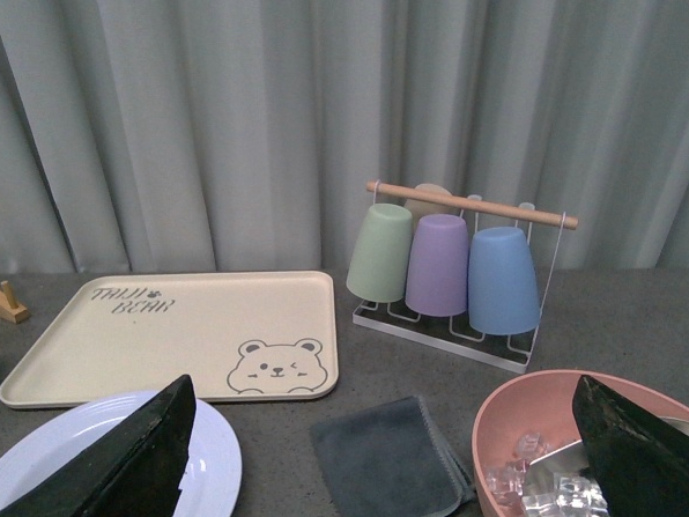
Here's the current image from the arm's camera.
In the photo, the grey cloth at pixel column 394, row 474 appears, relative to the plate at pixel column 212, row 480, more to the right.
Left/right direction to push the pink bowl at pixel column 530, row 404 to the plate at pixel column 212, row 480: left.
